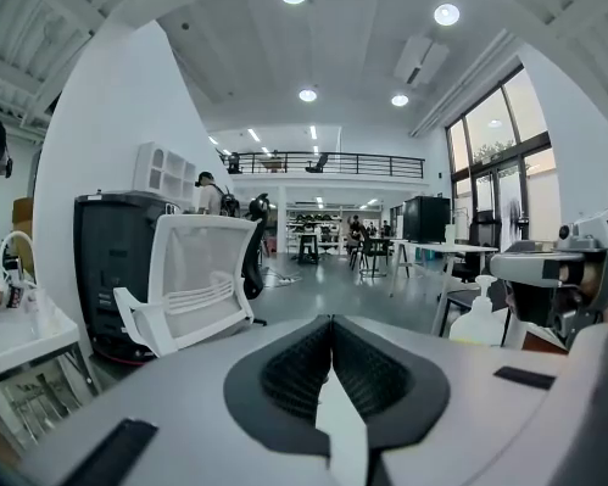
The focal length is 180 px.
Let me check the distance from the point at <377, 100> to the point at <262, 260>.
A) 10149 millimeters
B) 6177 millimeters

B) 6177 millimeters

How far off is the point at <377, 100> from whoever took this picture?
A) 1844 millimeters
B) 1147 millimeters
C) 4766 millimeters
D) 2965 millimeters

C) 4766 millimeters

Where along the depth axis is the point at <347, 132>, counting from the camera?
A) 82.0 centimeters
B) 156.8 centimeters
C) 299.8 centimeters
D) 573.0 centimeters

D) 573.0 centimeters

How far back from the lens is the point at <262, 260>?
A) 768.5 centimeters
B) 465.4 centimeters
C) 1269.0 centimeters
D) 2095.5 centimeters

B) 465.4 centimeters

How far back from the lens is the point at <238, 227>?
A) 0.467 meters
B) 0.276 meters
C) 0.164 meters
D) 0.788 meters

D) 0.788 meters

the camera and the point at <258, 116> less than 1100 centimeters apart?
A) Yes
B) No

A) Yes

